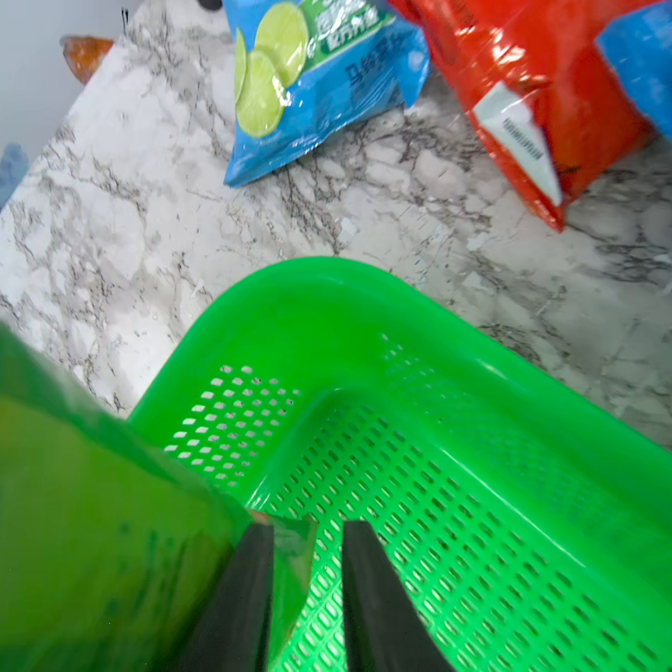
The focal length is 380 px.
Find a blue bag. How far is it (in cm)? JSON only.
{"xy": [330, 59], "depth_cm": 21.4}
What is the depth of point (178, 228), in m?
0.311
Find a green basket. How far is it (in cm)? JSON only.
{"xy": [573, 554], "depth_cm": 17.4}
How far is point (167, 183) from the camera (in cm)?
32.6
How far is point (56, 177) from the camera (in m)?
0.384
